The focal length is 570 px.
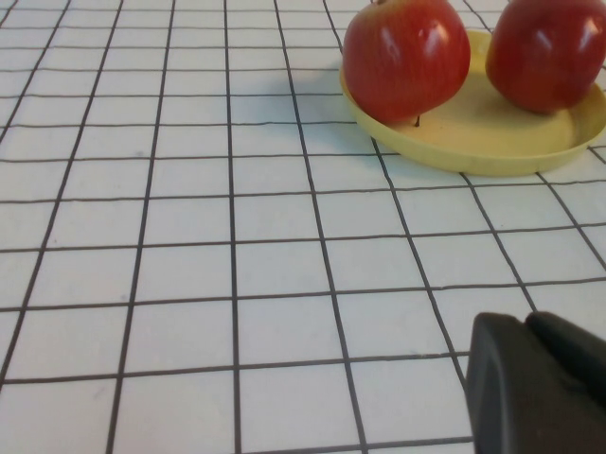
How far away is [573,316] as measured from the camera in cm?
27.3

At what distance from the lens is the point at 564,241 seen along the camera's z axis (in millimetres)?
312

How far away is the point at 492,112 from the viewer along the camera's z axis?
406 mm

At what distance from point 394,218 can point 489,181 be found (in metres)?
0.07

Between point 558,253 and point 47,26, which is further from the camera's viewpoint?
point 47,26

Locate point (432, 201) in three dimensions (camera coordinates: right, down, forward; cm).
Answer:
(7.8, -1.9, 33.4)

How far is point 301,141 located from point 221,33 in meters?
0.17

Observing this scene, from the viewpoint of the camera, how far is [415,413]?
9.14 inches

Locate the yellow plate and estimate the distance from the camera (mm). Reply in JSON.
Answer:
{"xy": [473, 142], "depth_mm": 378}

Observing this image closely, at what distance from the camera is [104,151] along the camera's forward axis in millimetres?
359

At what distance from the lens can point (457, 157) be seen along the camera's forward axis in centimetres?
34.0

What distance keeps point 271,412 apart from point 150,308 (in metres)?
0.08

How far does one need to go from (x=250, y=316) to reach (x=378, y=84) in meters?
0.17

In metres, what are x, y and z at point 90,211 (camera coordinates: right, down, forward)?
(-0.115, -0.013, 0.317)

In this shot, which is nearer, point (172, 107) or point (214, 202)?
point (214, 202)

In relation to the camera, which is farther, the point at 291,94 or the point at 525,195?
the point at 291,94

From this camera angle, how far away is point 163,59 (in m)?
0.45

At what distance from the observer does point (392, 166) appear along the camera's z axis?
0.36m
